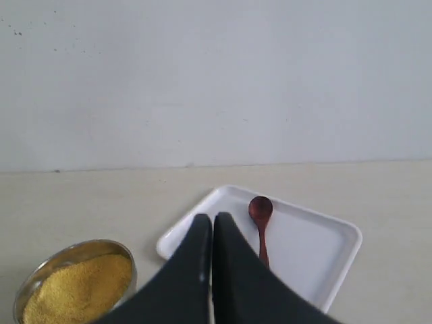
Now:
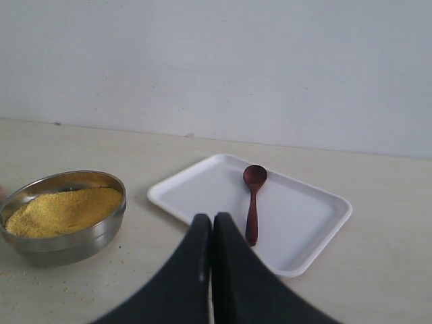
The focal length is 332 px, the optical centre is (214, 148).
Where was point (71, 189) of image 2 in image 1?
[80, 260]
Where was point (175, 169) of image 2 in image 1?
[180, 209]
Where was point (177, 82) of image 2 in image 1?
[169, 117]
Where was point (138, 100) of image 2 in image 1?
[133, 139]
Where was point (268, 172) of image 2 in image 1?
[273, 202]
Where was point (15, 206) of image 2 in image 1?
[29, 292]
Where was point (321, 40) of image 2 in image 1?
[307, 61]
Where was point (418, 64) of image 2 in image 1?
[409, 72]
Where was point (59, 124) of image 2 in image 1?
[58, 172]
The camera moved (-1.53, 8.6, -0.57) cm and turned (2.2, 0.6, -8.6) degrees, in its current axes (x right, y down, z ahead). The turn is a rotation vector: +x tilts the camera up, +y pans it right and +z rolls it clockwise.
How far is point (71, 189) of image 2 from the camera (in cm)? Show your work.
Same point in image 1: (80, 260)
Lens distortion: small
Corrected for the turn = (80, 260) rotated by (-2.2, -0.6, 8.6) degrees = (58, 253)
Disparity in y = 253 - 189 = 64 px
Pixels from centre = 253 - 148 = 105 px
Depth = (focal length * move down - pixels from centre * move ahead) / disparity = (332 * 8.6 - 105 * (-0.57)) / 64 = (2855.2 - (-59.85)) / 64 = 2915.05 / 64 = 45.5 cm
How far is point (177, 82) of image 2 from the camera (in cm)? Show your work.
Same point in image 1: (169, 117)
Lens distortion: small
Corrected for the turn = (169, 117) rotated by (-2.2, -0.6, 8.6) degrees = (170, 123)
Disparity in y = 123 - 82 = 41 px
Pixels from centre = 123 - 148 = -25 px
Depth = (focal length * move down - pixels from centre * move ahead) / disparity = (332 * 8.6 - (-25) * (-0.57)) / 41 = (2855.2 - 14.25) / 41 = 2840.95 / 41 = 69.3 cm
